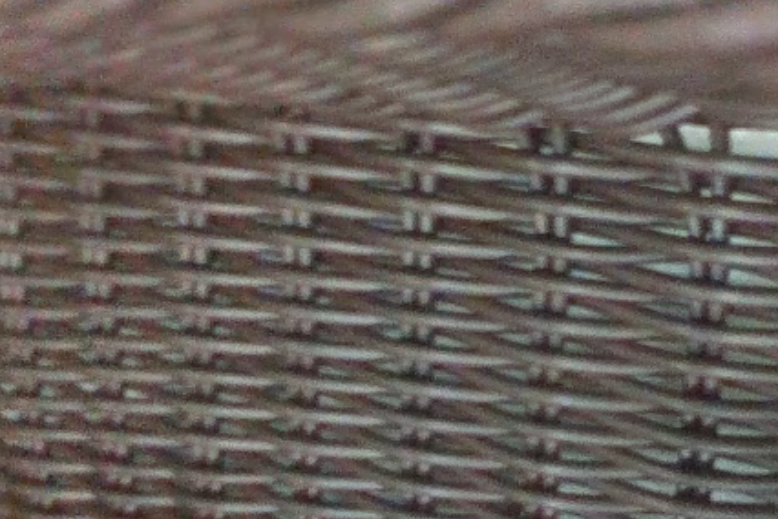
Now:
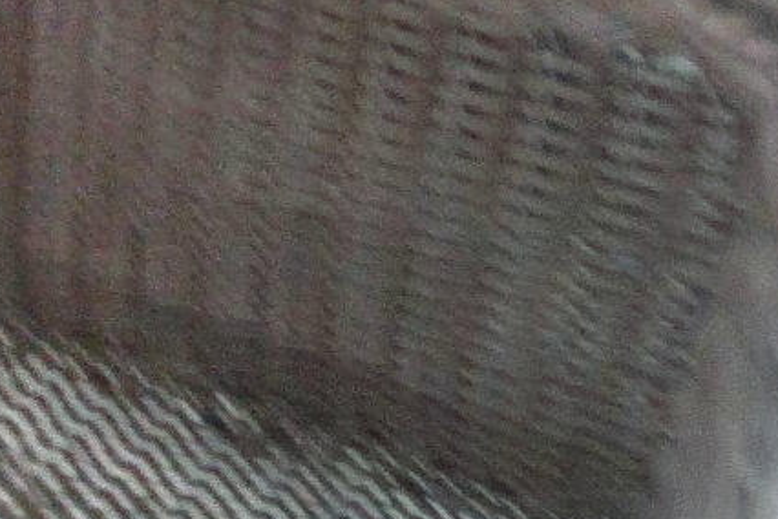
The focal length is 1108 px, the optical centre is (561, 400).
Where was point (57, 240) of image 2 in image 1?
out of view
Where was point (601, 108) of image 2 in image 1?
[646, 236]
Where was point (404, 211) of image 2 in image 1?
[392, 427]
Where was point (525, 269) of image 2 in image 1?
[577, 479]
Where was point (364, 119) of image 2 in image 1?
[313, 314]
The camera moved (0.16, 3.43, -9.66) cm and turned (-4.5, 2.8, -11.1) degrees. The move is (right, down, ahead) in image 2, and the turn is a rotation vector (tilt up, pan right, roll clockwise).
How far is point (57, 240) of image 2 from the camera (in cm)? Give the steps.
Match in image 1: out of view, so can't triangulate
Depth by eye: about 35.9 cm
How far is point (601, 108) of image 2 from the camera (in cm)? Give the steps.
Match in image 1: (646, 236)
Lens distortion: small
Without the rotation = (646, 236) rotated by (4.5, -2.8, 11.1) degrees = (632, 162)
Disparity in y = 162 - 108 = 54 px
Pixels from centre = 162 - 400 = -238 px
Depth = (focal length * move down - pixels from centre * move ahead) / disparity = (1108 * 3.43 - (-238) * (-9.66)) / 54 = (3800.44 - 2299.08) / 54 = 1501.36 / 54 = 27.8 cm
